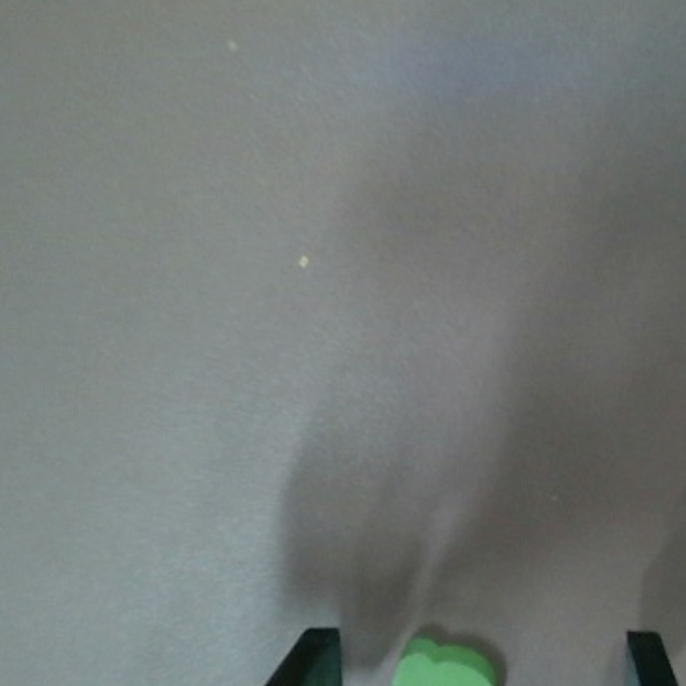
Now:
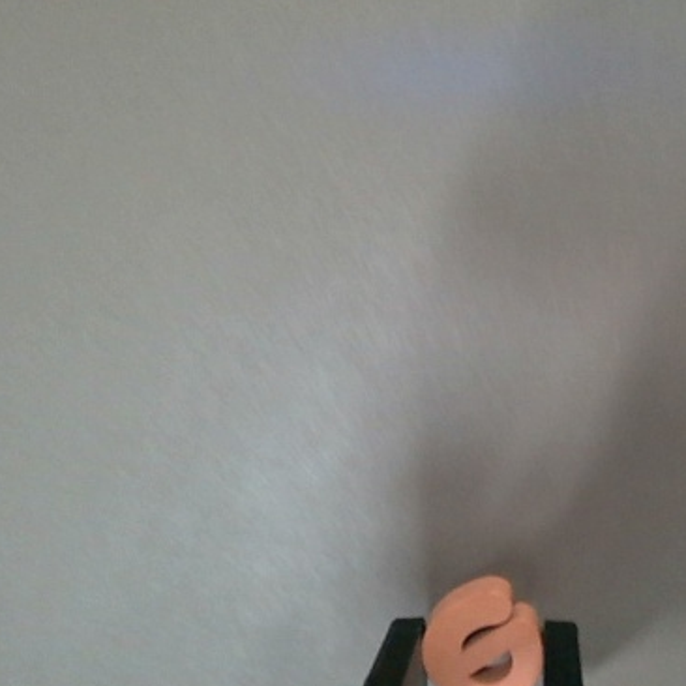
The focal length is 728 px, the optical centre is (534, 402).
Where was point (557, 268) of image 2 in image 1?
out of view
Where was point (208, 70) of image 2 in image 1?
[419, 438]
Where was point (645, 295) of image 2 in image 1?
out of view
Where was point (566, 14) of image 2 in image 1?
out of view
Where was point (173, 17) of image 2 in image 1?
[383, 393]
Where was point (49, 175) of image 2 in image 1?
[258, 541]
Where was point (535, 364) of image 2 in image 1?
out of view
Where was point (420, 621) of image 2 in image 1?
on the gripper
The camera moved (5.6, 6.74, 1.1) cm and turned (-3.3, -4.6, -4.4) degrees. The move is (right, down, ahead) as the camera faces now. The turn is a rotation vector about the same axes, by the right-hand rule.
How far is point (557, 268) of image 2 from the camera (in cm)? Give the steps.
In image 1: out of view, so can't triangulate
Depth ≈ 15.4 cm
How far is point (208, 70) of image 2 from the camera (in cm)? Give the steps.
In image 1: (419, 438)
Lens distortion: small
With the camera's turn undone = (419, 438) rotated by (3.3, 4.6, 4.4) degrees = (478, 389)
Disparity in y = 389 - 70 = 319 px
Pixels from centre = 389 - 402 = -13 px
Depth = (focal length × move down - pixels from centre × move ahead) / disparity = (728 × 6.74 - (-13) × 1.1) / 319 = (4906.72 - (-14.3)) / 319 = 4921.02 / 319 = 15.4 cm
